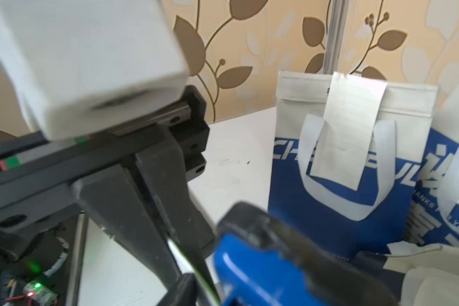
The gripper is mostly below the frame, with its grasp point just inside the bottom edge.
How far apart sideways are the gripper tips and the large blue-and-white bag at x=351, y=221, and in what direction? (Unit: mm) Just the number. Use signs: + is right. 126
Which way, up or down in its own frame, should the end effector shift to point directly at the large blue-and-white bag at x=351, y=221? down
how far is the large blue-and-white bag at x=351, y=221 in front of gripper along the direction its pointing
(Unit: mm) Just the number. 210
